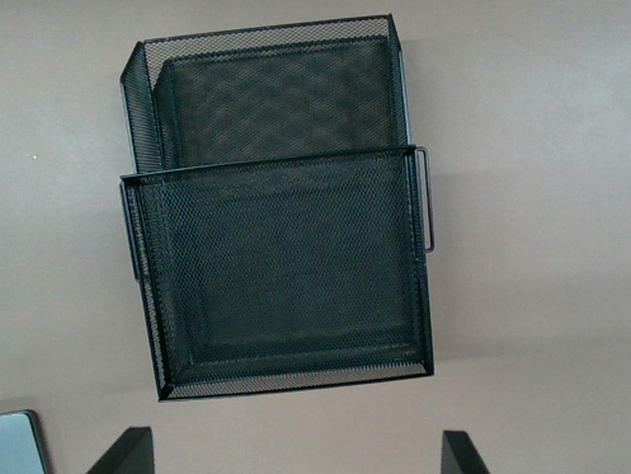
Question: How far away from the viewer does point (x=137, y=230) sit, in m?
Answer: 0.434

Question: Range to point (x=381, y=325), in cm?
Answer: 56.1

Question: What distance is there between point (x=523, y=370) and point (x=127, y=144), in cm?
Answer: 53.1

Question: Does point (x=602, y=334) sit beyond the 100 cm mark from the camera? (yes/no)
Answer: no

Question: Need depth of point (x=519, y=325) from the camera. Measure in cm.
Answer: 56.5

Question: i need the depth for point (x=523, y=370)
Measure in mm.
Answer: 569

